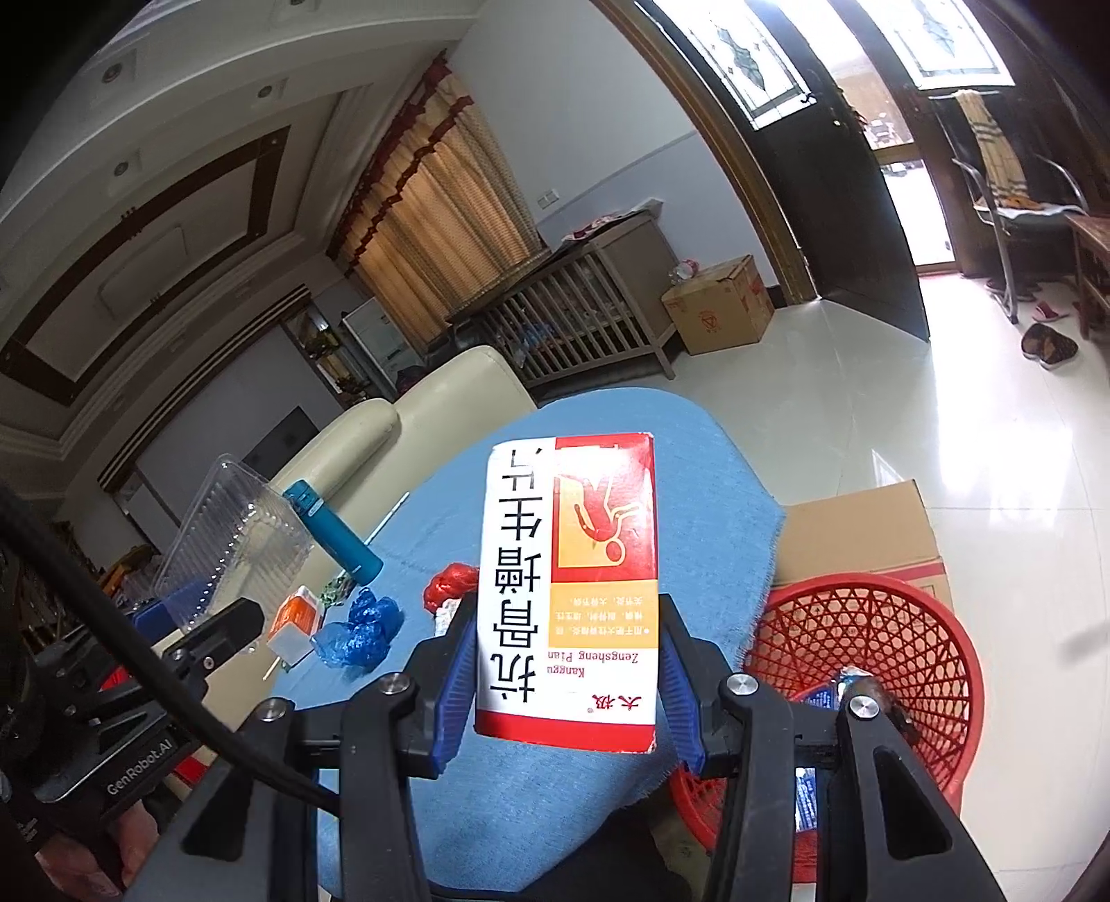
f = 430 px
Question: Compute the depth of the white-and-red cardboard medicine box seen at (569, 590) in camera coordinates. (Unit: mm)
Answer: 94 mm from the camera.

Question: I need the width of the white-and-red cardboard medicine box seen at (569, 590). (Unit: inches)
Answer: About 1.7 in.

